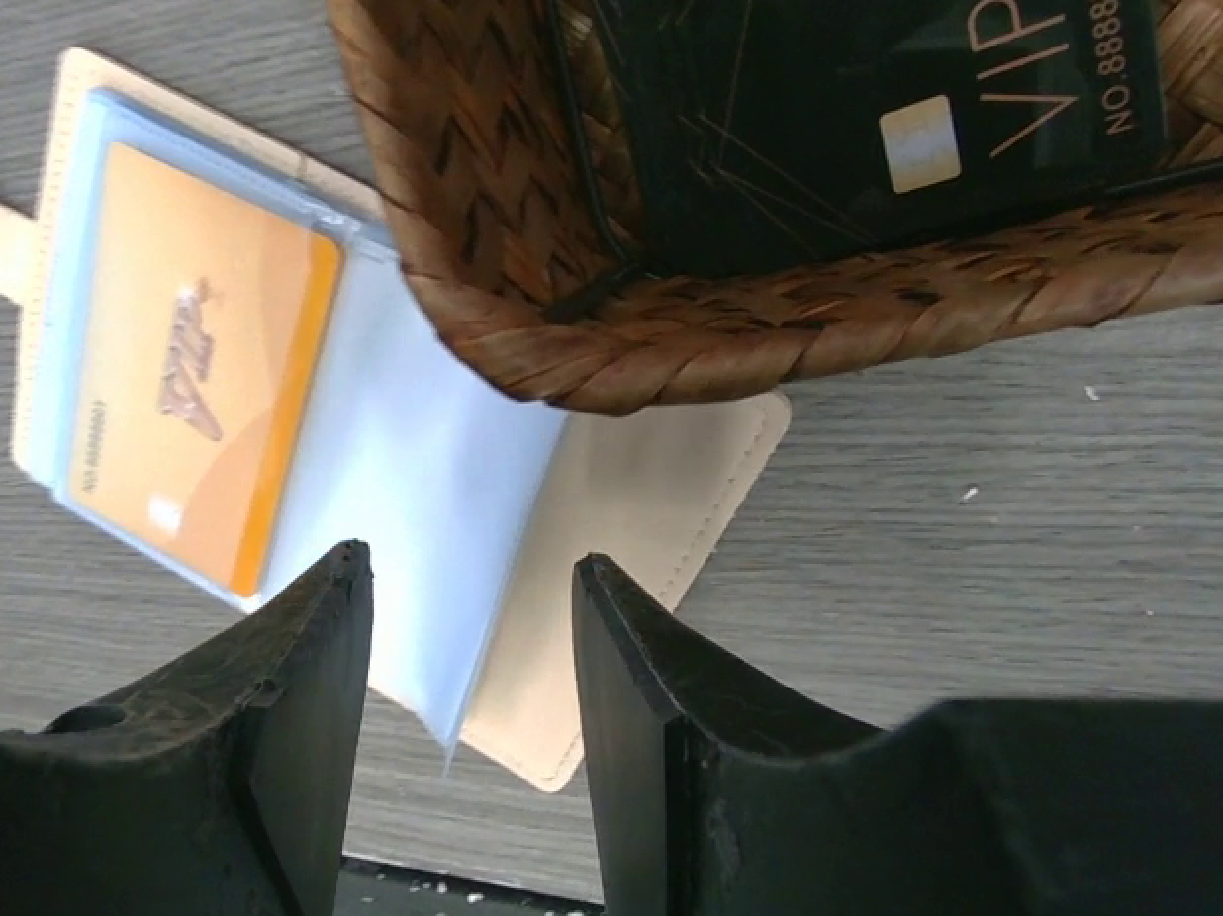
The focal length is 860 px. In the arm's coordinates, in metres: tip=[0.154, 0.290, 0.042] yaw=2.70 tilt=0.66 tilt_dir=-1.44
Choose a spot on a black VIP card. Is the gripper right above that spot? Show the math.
Black VIP card: at (851, 123)
Spot straight below the gripper: (501, 543)
Gap right in the image ≈ 0.052 m
Gap up in the image ≈ 0.073 m
Image right, in the arm's axes = (cos(yaw), sin(yaw)) = (cos(2.70), sin(2.70)) = (-0.904, 0.427)
Image up, in the arm's axes = (-sin(yaw), cos(yaw)) = (-0.427, -0.904)
Move = gap right * image right + gap up * image up = 0.052 * (-0.904, 0.427) + 0.073 * (-0.427, -0.904) = (-0.078, -0.044) m
Goal = tip + move = (0.154, 0.290) + (-0.078, -0.044) = (0.076, 0.246) m
Length of the move = sqrt((-0.078)^2 + (-0.044)^2) = 0.090 m
Lined up (within 0.02 m)? 0.090 >= 0.02, so no
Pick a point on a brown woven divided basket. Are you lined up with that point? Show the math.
Brown woven divided basket: at (683, 341)
Spot straight below the gripper: (501, 543)
Gap right in the image ≈ 0.041 m
Gap up in the image ≈ 0.051 m
Image right, in the arm's axes = (cos(yaw), sin(yaw)) = (cos(2.70), sin(2.70)) = (-0.904, 0.427)
Image up, in the arm's axes = (-sin(yaw), cos(yaw)) = (-0.427, -0.904)
Move = gap right * image right + gap up * image up = 0.041 * (-0.904, 0.427) + 0.051 * (-0.427, -0.904) = (-0.059, -0.029) m
Goal = tip + move = (0.154, 0.290) + (-0.059, -0.029) = (0.095, 0.261) m
Length of the move = sqrt((-0.059)^2 + (-0.029)^2) = 0.066 m
Lined up (within 0.02 m)? 0.066 >= 0.02, so no
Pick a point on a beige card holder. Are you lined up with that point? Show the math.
Beige card holder: at (654, 473)
Spot straight below the gripper: (501, 543)
Gap right in the image ≈ 0.025 m
Gap up in the image ≈ 0.012 m
Image right, in the arm's axes = (cos(yaw), sin(yaw)) = (cos(2.70), sin(2.70)) = (-0.904, 0.427)
Image up, in the arm's axes = (-sin(yaw), cos(yaw)) = (-0.427, -0.904)
Move = gap right * image right + gap up * image up = 0.025 * (-0.904, 0.427) + 0.012 * (-0.427, -0.904) = (-0.028, 0.000) m
Goal = tip + move = (0.154, 0.290) + (-0.028, 0.000) = (0.126, 0.290) m
Length of the move = sqrt((-0.028)^2 + 0.000^2) = 0.028 m
Lined up (within 0.02 m)? 0.028 >= 0.02, so no
